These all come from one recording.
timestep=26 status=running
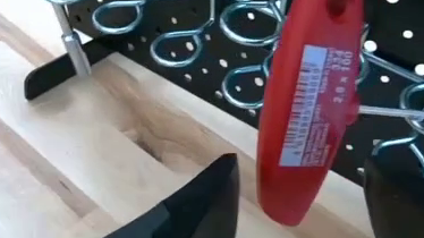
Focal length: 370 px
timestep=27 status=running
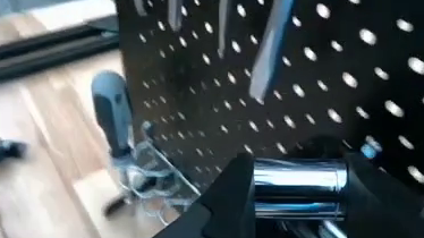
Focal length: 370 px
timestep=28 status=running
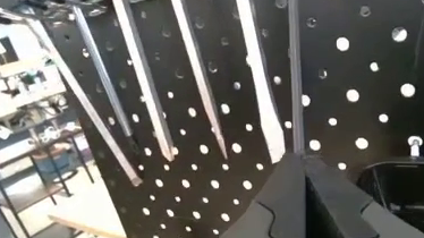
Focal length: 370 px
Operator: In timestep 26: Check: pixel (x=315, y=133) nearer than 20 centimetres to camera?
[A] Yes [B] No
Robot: [A]
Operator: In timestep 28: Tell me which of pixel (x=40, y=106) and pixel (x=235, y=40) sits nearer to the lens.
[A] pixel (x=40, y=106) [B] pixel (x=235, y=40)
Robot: [B]
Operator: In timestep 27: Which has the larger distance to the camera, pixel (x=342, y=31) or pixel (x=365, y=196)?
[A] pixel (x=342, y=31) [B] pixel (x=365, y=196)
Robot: [A]
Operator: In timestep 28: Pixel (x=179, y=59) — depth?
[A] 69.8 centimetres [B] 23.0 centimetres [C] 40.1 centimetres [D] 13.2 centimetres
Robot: [B]
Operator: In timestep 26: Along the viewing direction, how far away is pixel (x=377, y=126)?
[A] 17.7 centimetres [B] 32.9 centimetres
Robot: [A]
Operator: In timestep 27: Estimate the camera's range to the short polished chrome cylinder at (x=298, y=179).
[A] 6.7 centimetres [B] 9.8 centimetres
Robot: [B]
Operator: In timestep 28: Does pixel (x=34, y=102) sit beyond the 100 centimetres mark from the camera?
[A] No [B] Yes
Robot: [B]
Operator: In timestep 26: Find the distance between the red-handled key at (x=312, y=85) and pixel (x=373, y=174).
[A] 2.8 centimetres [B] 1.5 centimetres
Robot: [A]
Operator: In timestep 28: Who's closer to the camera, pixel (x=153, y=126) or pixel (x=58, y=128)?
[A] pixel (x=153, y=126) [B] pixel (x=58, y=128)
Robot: [A]
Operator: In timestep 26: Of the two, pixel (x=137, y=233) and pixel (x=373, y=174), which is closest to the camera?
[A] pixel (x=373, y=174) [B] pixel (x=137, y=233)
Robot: [B]
